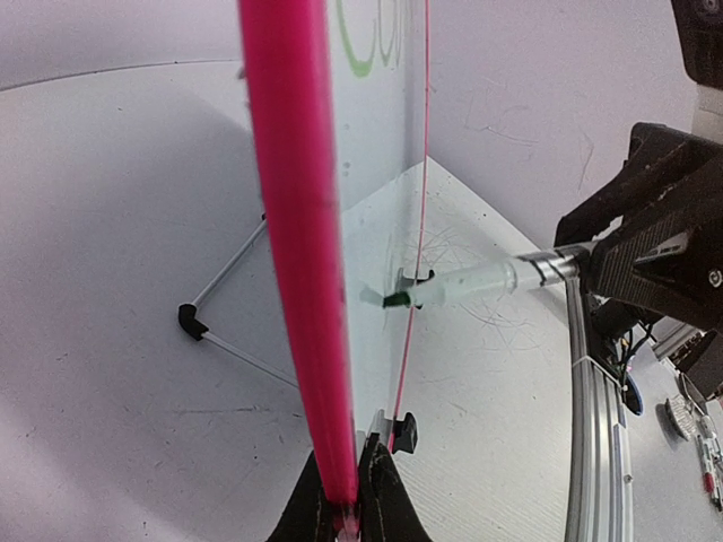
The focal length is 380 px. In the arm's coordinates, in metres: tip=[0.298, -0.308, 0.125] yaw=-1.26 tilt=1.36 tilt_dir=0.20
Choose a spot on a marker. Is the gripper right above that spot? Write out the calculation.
Marker: at (538, 270)
Where the gripper would land: (244, 525)
Offset right in the image ≈ 0.031 m
Offset up in the image ≈ 0.036 m
Image right, in the arm's axes = (cos(yaw), sin(yaw)) = (cos(-1.26), sin(-1.26)) = (0.306, -0.952)
Image up, in the arm's axes = (-sin(yaw), cos(yaw)) = (0.952, 0.306)
Move = offset right · image right + offset up · image up = 0.031 · (0.306, -0.952) + 0.036 · (0.952, 0.306) = (0.044, -0.018) m
Target = tip + move = (0.298, -0.308) + (0.044, -0.018) = (0.342, -0.326) m
Length of the move = √(0.044² + (-0.018)²) = 0.048 m
Lined up (within 0.02 m)? 0.048 ≥ 0.02, so no
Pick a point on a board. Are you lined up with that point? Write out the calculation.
Board: at (312, 110)
Where the gripper would land: (244, 525)
Offset right in the image ≈ -0.044 m, after correcting for the viewing angle (in raw pixels, the point is right of the landing spot)
Offset up in the image ≈ -0.007 m, after correcting for the viewing angle (in raw pixels, the point is above the landing spot)
Image right, in the arm's axes = (cos(yaw), sin(yaw)) = (cos(-1.26), sin(-1.26)) = (0.306, -0.952)
Image up, in the arm's axes = (-sin(yaw), cos(yaw)) = (0.952, 0.306)
Move = offset right · image right + offset up · image up = -0.044 · (0.306, -0.952) + (-0.007) · (0.952, 0.306) = (-0.020, 0.040) m
Target = tip + move = (0.298, -0.308) + (-0.020, 0.040) = (0.278, -0.268) m
Length of the move = √((-0.020)² + 0.040²) = 0.045 m
Lined up (within 0.02 m)? 0.045 ≥ 0.02, so no
